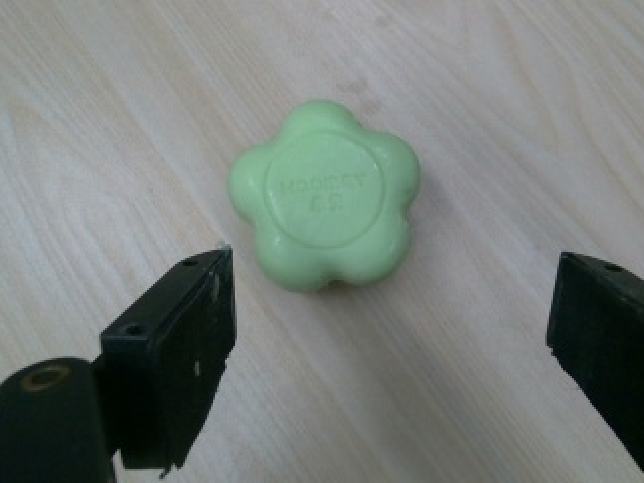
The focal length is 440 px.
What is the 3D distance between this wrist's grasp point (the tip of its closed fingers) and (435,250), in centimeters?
6.5

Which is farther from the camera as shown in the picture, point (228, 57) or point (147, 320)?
point (228, 57)

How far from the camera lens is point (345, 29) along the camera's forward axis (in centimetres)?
18.3

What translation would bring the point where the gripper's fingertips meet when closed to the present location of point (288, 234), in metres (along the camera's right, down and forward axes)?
(-0.026, -0.009, 0.026)

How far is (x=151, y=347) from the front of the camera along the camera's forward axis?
0.065m

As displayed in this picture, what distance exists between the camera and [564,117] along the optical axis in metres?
0.175

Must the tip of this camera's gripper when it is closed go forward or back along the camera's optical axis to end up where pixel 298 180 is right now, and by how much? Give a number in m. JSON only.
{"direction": "forward", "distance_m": 0.028}

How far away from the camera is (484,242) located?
0.170 m

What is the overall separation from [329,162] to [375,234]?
0.090 feet

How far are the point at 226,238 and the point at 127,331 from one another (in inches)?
4.19

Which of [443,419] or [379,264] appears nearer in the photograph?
[379,264]

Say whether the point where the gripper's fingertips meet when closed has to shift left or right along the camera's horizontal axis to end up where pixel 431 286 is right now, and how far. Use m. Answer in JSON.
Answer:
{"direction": "right", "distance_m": 0.027}

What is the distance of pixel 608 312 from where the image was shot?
7.6cm

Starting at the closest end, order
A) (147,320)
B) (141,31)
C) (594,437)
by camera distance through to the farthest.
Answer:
(147,320), (594,437), (141,31)

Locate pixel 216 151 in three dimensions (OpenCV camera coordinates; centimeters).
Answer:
(-4.2, -3.6, 17.8)

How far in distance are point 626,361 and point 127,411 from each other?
8.2 cm

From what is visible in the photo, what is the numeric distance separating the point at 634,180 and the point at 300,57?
14.7 cm

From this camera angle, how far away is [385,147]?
141mm

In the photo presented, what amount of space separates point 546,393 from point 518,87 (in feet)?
0.406

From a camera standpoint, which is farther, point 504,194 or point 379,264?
point 504,194

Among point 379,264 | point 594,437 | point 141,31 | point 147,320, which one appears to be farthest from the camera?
point 141,31

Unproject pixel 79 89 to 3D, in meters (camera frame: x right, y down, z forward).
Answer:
(-0.098, -0.062, 0.183)

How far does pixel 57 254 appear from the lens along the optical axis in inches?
6.87

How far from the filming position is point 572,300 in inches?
3.41

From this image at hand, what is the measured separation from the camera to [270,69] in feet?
0.596

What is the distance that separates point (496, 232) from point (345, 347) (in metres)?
0.075

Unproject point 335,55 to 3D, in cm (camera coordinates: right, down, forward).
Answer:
(0.6, -7.7, 18.2)
